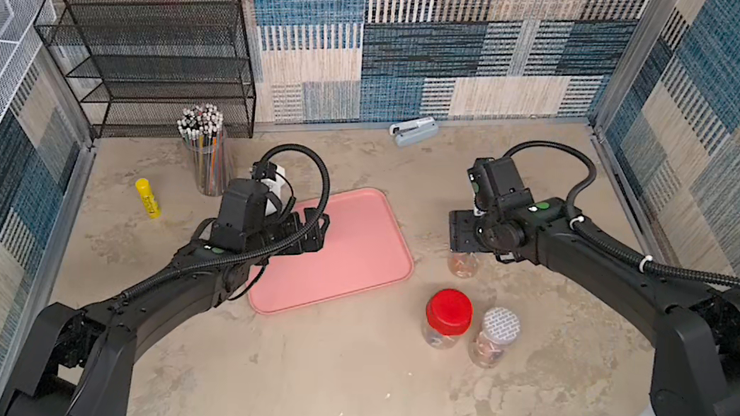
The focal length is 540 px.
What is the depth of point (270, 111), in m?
1.235
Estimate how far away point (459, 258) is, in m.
0.961
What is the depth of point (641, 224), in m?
1.118
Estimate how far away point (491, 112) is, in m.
1.268
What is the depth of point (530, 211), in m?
0.662
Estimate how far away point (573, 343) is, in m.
0.908
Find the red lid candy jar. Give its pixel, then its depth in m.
(447, 320), 0.825 m
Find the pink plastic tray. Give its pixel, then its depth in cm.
(365, 233), 104.2 cm
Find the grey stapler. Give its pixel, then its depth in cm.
(415, 132), 118.9 cm
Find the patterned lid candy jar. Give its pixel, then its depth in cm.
(501, 326), 80.5 cm
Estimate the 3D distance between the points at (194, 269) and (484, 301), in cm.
56.1
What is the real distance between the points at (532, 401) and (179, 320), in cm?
58.9
